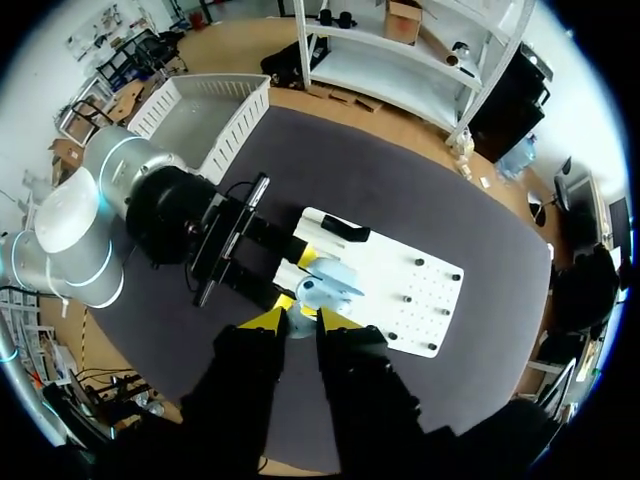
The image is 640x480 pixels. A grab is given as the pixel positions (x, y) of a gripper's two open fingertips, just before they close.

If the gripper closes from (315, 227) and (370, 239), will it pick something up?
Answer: Yes

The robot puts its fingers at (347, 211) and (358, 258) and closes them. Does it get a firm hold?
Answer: Yes

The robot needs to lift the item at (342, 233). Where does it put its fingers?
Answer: [[316, 218], [372, 241]]

